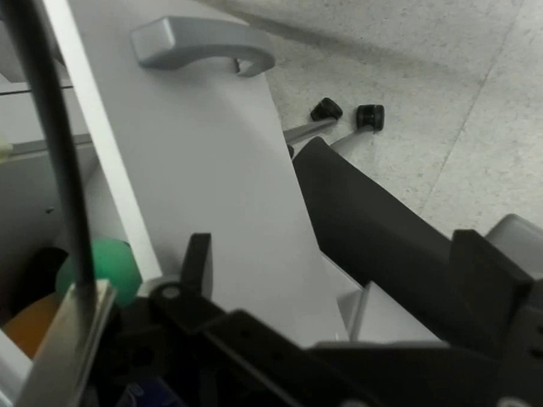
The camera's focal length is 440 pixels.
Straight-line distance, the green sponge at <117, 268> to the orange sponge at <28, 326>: 3 inches.
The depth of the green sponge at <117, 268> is 13 inches.
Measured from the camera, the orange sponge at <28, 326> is 13 inches away.
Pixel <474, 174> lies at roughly 34 inches from the camera.
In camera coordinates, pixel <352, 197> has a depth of 18 inches.
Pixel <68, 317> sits 4 inches from the camera.
